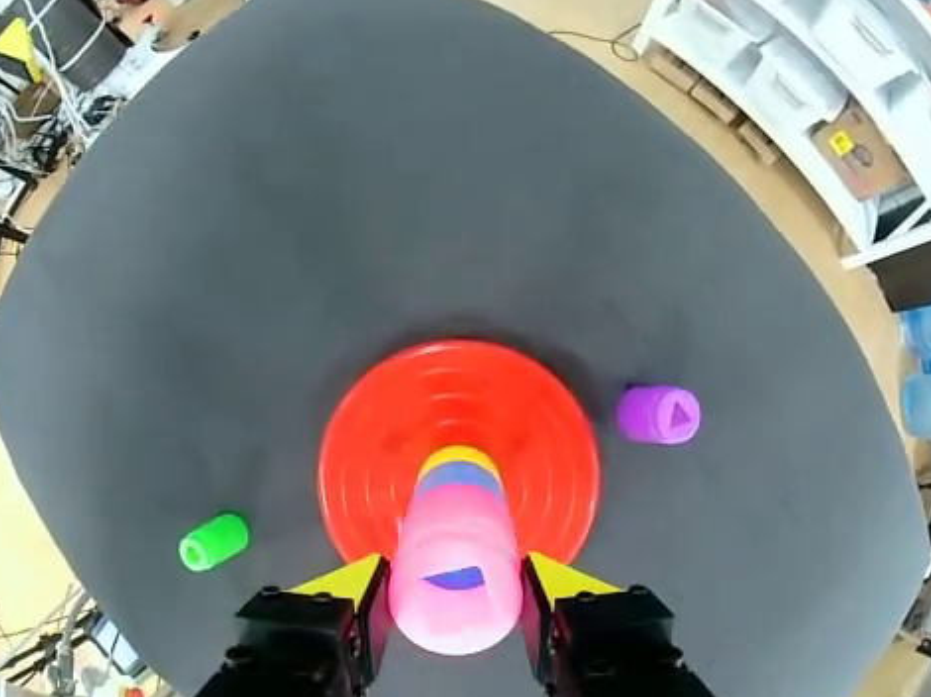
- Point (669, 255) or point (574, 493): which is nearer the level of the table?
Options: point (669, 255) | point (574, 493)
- point (669, 255)
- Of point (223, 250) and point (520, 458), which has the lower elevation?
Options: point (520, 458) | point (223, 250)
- point (223, 250)
